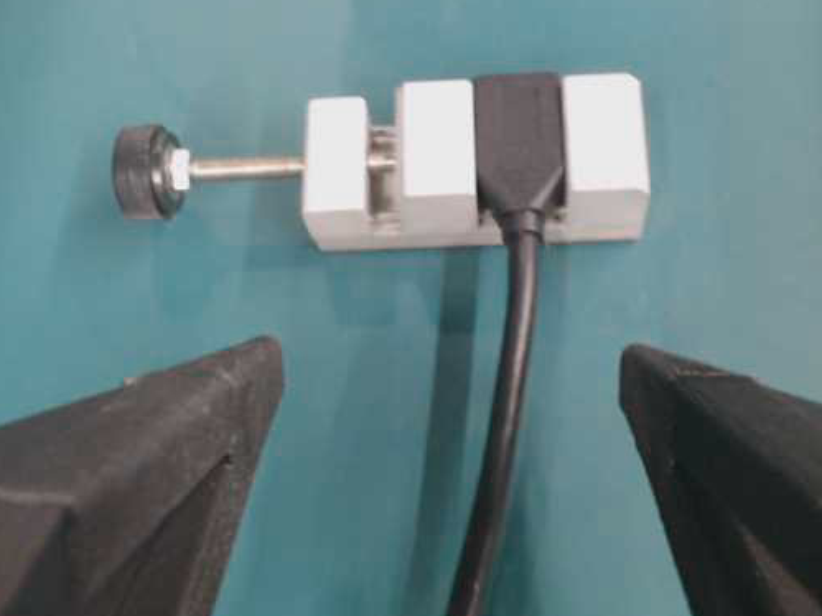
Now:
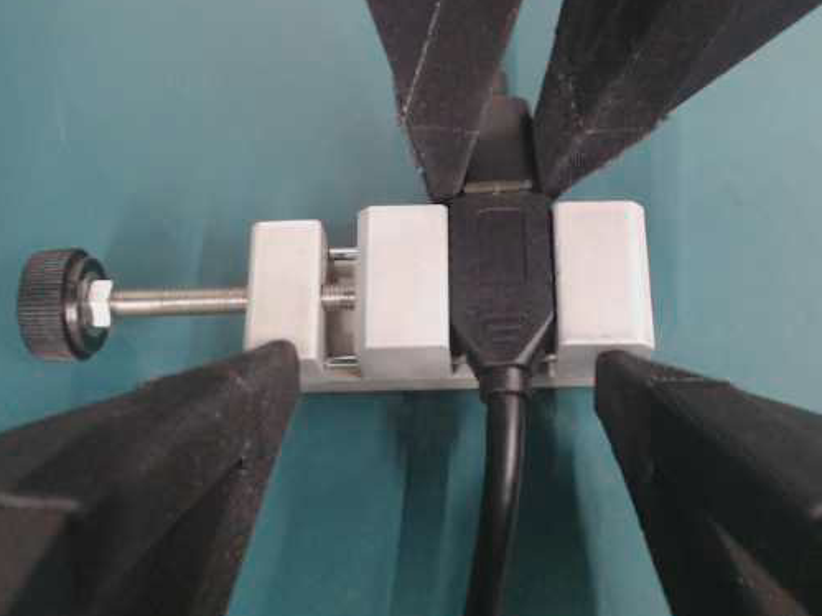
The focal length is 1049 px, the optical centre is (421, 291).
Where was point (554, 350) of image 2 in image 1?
[564, 201]
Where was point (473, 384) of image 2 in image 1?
[496, 239]
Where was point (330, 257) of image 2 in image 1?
[372, 132]
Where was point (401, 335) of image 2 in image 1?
[434, 186]
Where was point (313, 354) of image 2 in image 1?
[362, 208]
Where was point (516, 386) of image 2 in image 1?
[532, 226]
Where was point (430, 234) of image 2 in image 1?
[458, 103]
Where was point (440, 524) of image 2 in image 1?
[468, 356]
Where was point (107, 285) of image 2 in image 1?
[186, 154]
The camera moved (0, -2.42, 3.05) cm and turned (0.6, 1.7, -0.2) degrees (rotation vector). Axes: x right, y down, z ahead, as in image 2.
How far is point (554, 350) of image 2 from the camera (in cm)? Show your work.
In image 1: (564, 201)
Lens distortion: small
With the camera's turn undone = (564, 201) rotated by (-0.6, -1.7, 0.2) degrees = (533, 213)
Shift in y = 213 - 350 = -137 px
Pixels from centre = 213 - 291 = -78 px
Depth = (focal length * move down - pixels from centre * move ahead) / shift = (1049 * (-2.42) - (-78) * 3.05) / (-137) = (-2538.58 - (-237.9)) / (-137) = -2300.68 / (-137) = 16.8 cm
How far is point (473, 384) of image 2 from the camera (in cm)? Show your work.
In image 1: (496, 239)
Lens distortion: small
With the camera's turn undone = (496, 239) rotated by (-0.6, -1.7, 0.2) degrees = (465, 250)
Shift in y = 250 - 384 = -134 px
Pixels from centre = 250 - 291 = -41 px
Depth = (focal length * move down - pixels from centre * move ahead) / shift = (1049 * (-2.42) - (-41) * 3.05) / (-134) = (-2538.58 - (-125.05)) / (-134) = -2413.53 / (-134) = 18.0 cm
